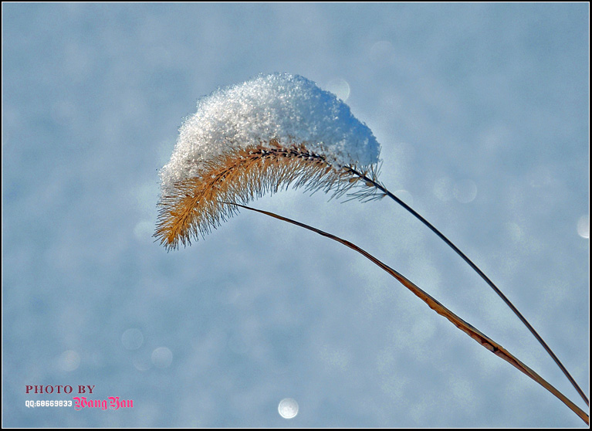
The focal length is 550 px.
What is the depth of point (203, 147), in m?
0.166
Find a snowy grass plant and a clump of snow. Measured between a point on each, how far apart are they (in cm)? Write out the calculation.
Snowy grass plant: at (287, 157), depth ≈ 16.1 cm
Clump of snow: at (268, 123), depth ≈ 15.7 cm
Gap in the image plane ≈ 1.1 cm
Depth gap = 16.1 - 15.7 = 0.4 cm
Distance = sqrt(gap in the image plane^2 + depth gap^2) = sqrt(1.1^2 + 0.4^2) = 1.2 cm
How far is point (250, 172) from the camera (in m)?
0.171
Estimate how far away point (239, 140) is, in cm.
16.1
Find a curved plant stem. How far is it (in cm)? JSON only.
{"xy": [438, 310], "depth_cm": 15.3}
